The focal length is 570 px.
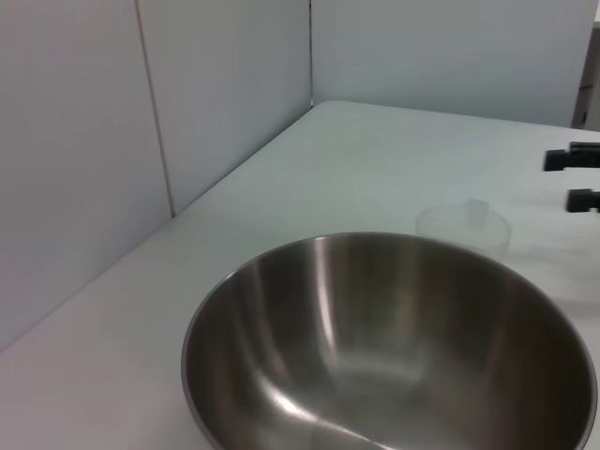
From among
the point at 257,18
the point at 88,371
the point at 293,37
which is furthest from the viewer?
the point at 293,37

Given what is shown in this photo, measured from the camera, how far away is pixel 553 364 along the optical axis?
33.9cm

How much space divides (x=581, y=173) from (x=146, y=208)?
1.591ft

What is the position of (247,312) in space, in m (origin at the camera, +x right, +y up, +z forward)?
(-0.032, -0.059, 0.395)

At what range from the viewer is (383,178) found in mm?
675

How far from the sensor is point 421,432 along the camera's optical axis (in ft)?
1.214

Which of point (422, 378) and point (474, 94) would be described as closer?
point (422, 378)

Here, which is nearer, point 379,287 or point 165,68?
point 379,287

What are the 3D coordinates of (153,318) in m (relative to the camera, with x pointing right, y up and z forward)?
(-0.118, -0.076, 0.482)

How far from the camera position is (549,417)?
12.84 inches

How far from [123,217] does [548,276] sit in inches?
15.39

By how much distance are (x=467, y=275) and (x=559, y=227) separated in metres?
0.216

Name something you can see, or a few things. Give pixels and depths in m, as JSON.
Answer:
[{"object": "bowl", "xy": [393, 347], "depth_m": 0.429}, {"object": "cup", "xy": [465, 225], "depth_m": 0.578}]

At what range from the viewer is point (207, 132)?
64.8 centimetres

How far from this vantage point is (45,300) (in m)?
0.483

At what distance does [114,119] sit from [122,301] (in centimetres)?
16.1

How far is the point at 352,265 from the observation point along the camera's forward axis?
43.6 centimetres

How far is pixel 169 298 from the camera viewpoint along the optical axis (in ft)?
1.650
